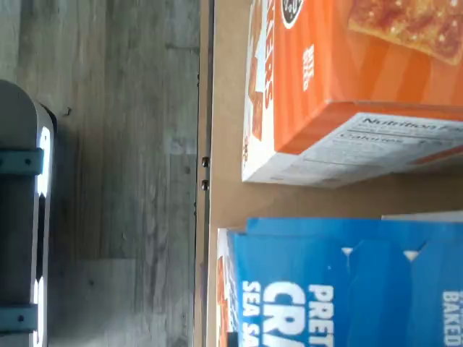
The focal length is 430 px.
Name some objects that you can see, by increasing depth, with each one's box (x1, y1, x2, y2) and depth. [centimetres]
orange cracker box: [242, 0, 463, 187]; 12.2 cm
gray metal machine: [0, 80, 56, 347]; 69.3 cm

